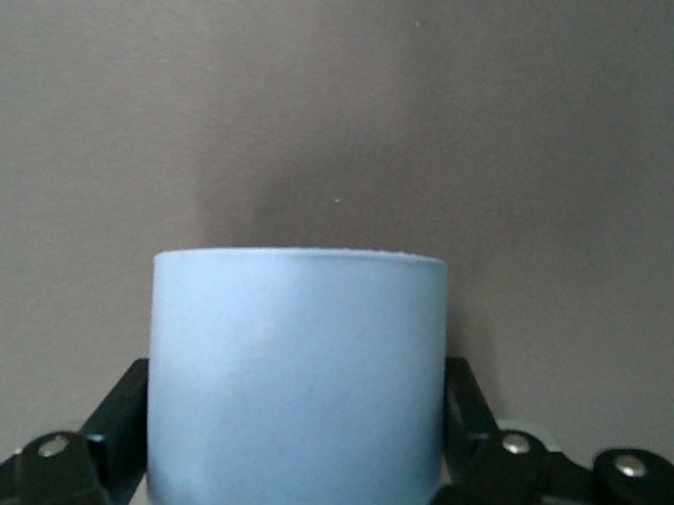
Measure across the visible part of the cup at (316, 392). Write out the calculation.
Physical size ≈ 6.4 cm
Opposite edges: (148, 391), (442, 394)
Size in pixels = √((442 - 148)² + (394 - 391)²) = 294 px
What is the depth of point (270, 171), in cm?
20.8
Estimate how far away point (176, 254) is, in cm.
11.8
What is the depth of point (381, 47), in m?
0.211
